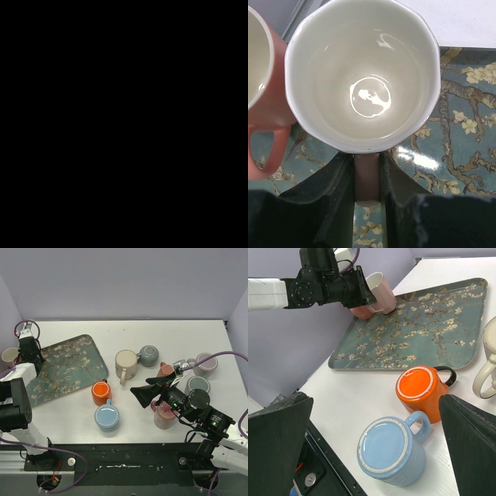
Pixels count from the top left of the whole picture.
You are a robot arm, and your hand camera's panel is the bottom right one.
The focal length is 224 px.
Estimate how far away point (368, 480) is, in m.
0.428
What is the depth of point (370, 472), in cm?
34.2
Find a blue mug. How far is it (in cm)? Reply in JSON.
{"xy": [390, 449], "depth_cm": 35.0}
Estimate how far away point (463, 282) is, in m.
0.622
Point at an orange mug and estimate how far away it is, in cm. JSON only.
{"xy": [421, 387], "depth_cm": 39.1}
